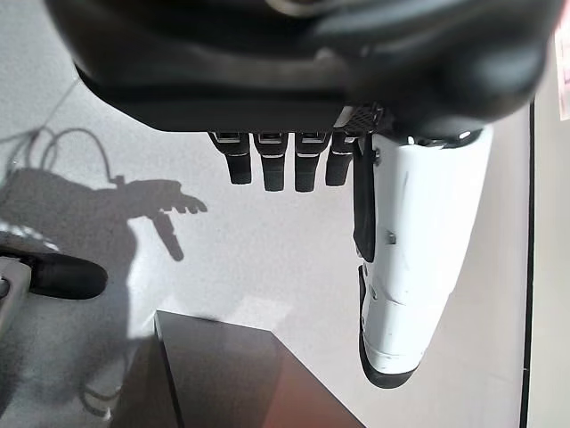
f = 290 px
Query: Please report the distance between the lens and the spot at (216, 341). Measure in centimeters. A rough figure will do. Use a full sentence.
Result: The estimated depth of the spot at (216, 341) from the camera is 55 cm.
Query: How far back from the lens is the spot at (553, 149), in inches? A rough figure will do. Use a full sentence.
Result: The spot at (553, 149) sits 66 in from the camera.
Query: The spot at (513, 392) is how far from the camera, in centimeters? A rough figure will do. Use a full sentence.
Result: The range from the camera to the spot at (513, 392) is 142 cm.
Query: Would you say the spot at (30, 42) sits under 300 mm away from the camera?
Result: no
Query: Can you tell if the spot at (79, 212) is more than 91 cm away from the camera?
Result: no
